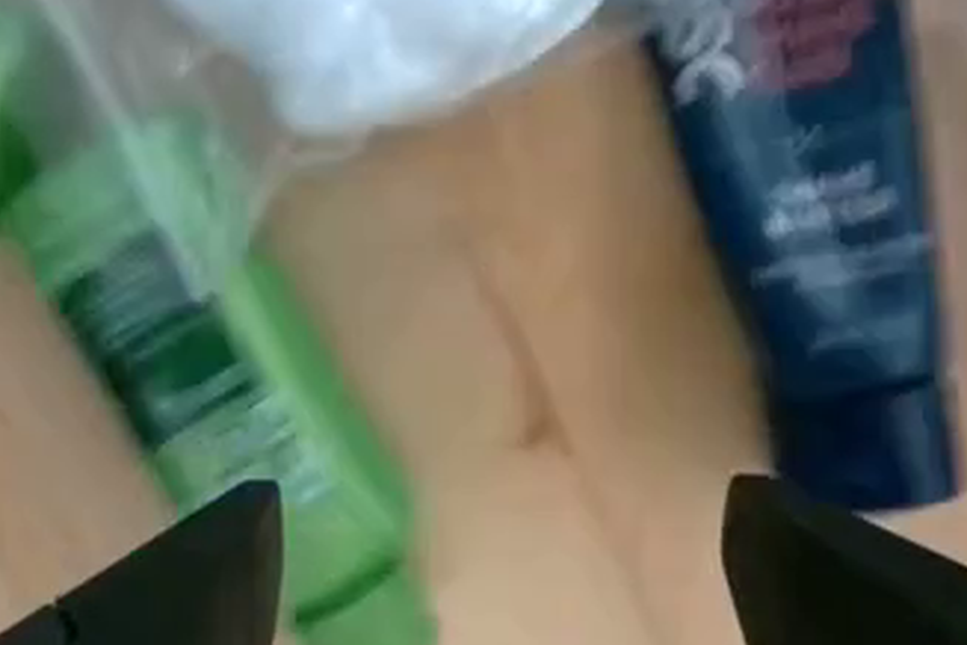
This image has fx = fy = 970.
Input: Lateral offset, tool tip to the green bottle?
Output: left 44 mm
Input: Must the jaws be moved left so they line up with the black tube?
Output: no
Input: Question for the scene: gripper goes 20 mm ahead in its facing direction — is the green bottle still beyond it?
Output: yes
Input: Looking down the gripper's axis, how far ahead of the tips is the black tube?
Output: ~53 mm
